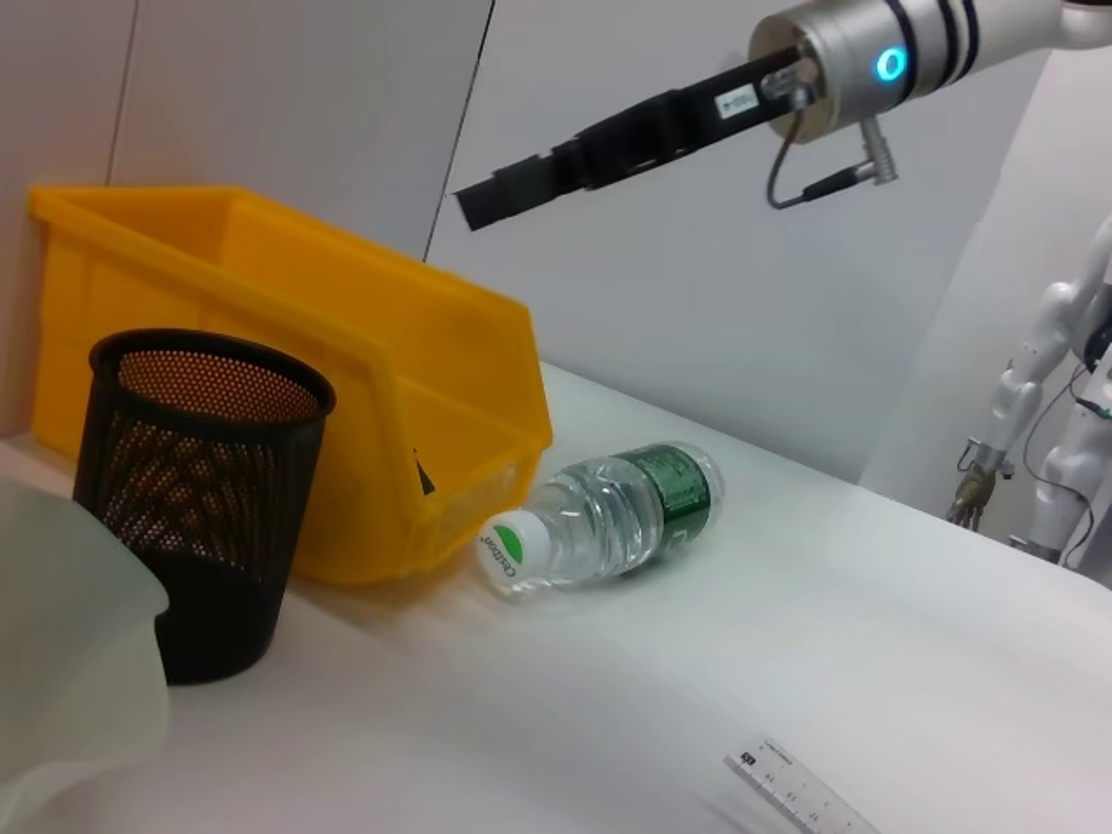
To grasp the bottle @ (622, 511), the gripper must open about 5.9 cm.
A string stretched from the bottle @ (622, 511) to the yellow trash can @ (426, 355) would measure 13.1 cm.
The camera's distance to the bottle @ (622, 511) comes out to 52.0 cm.
